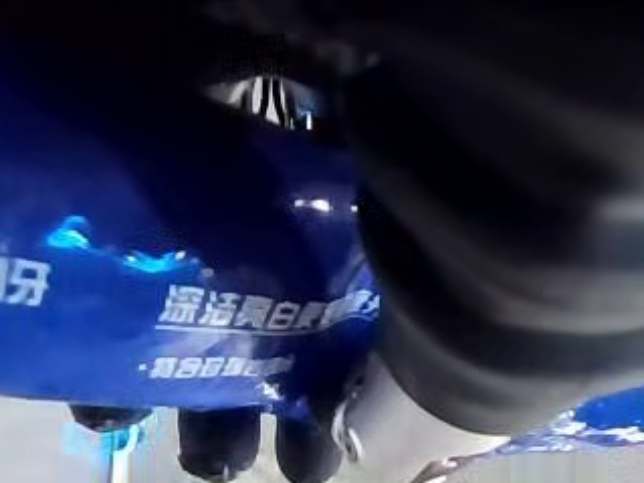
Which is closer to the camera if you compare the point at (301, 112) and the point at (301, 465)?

I'd say the point at (301, 112).

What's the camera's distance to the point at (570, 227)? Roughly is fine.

Around 6 centimetres.

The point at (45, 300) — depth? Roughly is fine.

It's about 8 centimetres away.

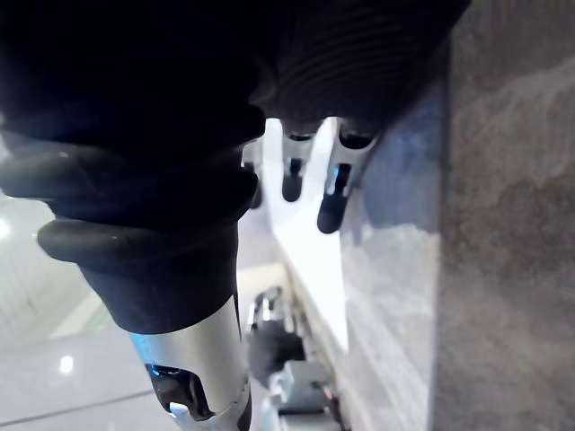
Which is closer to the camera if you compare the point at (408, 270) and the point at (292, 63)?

I'd say the point at (292, 63).

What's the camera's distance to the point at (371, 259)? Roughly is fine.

Around 18 centimetres.

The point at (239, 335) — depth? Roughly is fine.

It's about 10 centimetres away.

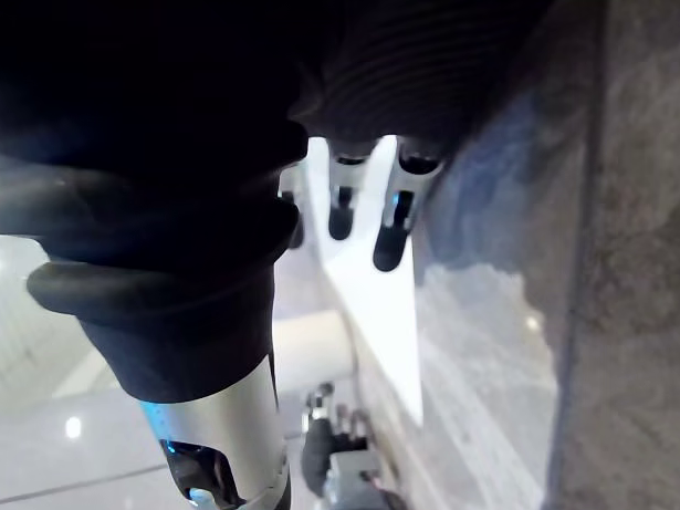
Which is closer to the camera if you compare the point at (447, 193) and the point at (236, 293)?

I'd say the point at (236, 293).

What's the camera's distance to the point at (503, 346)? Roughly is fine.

Around 14 centimetres.

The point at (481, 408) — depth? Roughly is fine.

It's about 16 centimetres away.

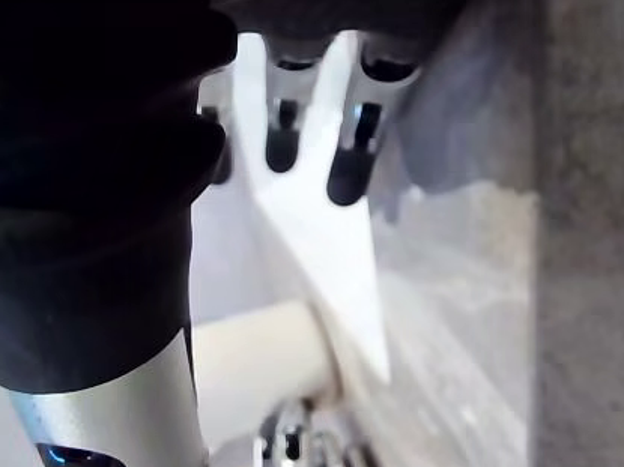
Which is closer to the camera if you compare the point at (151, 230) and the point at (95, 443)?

I'd say the point at (151, 230).

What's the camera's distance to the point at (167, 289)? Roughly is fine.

Around 8 centimetres.

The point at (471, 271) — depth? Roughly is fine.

It's about 16 centimetres away.

